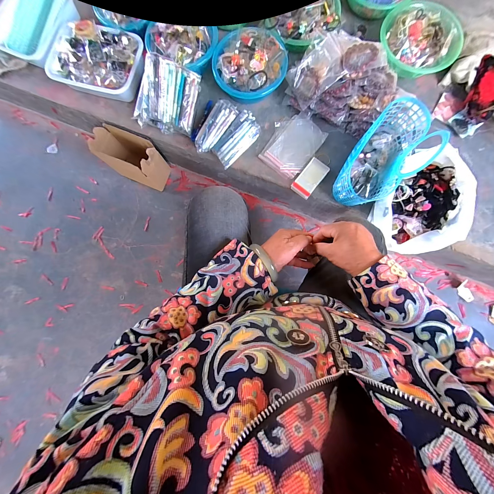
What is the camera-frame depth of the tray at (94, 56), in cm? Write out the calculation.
Opposite edges: (51, 47), (142, 72)
Actual size across the line of sight ≈ 30.7 cm
Size in pixels = √((142 - 51)² + (72 - 47)²) = 94 px
Focal length ≈ 220 px
Distance = focal length × actual size / size in pixels = 220 × 30.7 / 94 = 71.9 cm
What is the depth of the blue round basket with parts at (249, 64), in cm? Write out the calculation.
Opposite edges: (211, 64), (288, 64)
Actual size across the line of sight ≈ 24.5 cm
Size in pixels = 288 - 211 = 77 px
Distance = focal length × actual size / size in pixels = 220 × 24.5 / 77 = 70.0 cm
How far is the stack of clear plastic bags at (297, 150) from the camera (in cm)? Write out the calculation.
Opposite edges: (311, 119), (274, 170)
Actual size across the line of sight ≈ 20.0 cm
Size in pixels = √((311 - 274)² + (170 - 119)²) = 63 px
Distance = focal length × actual size / size in pixels = 220 × 20.0 / 63 = 69.8 cm
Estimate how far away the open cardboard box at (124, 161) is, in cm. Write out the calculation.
Opposite edges: (88, 139), (170, 173)
Actual size across the line of sight ≈ 33.3 cm
Size in pixels = √((170 - 88)² + (173 - 139)²) = 89 px
Distance = focal length × actual size / size in pixels = 220 × 33.3 / 89 = 82.3 cm
